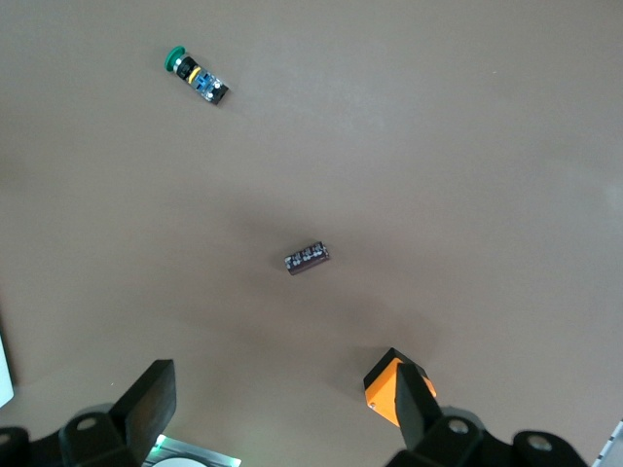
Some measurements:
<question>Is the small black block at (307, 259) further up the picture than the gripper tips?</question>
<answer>yes</answer>
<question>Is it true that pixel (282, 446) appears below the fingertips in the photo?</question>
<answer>yes</answer>
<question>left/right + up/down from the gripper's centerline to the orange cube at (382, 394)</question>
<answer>right 115mm; down 219mm</answer>
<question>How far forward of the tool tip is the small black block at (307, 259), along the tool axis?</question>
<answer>386mm</answer>
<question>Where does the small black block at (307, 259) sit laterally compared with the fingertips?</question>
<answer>right 4mm</answer>
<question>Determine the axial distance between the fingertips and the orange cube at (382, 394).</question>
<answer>365mm</answer>
